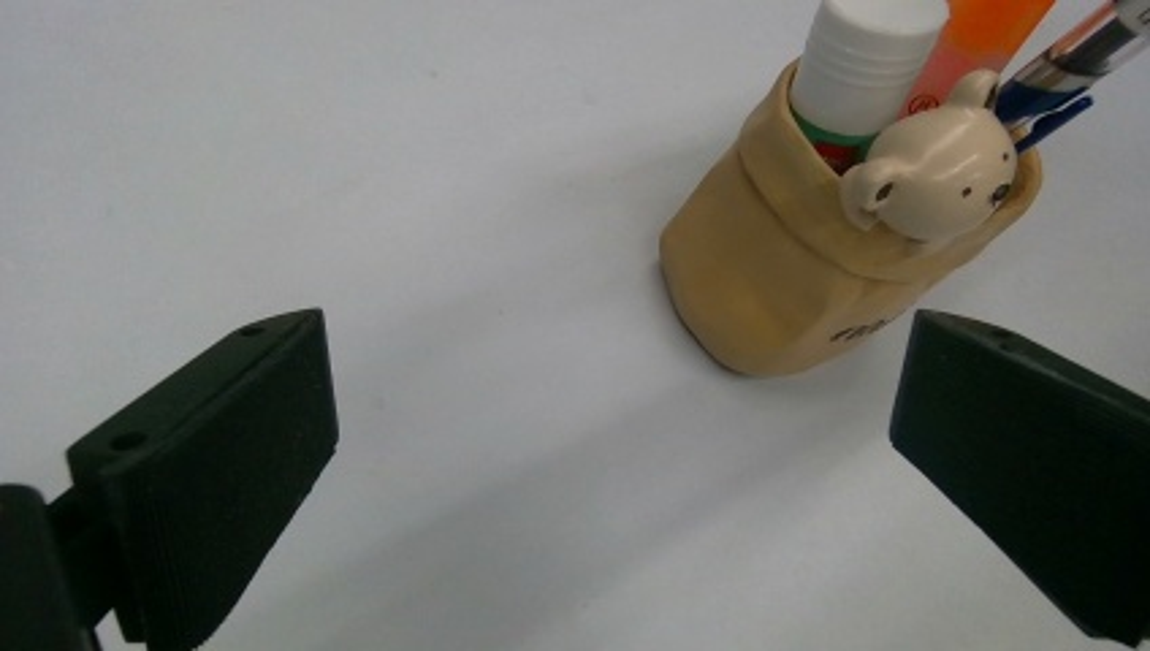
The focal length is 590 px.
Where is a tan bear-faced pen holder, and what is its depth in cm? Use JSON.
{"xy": [787, 280], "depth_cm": 15.8}
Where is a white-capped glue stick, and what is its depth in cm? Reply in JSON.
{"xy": [871, 36], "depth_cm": 12.1}
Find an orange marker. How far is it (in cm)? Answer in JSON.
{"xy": [983, 33], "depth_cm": 14.9}
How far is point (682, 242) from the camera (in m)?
0.188
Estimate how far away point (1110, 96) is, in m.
0.338
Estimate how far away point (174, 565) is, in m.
0.061
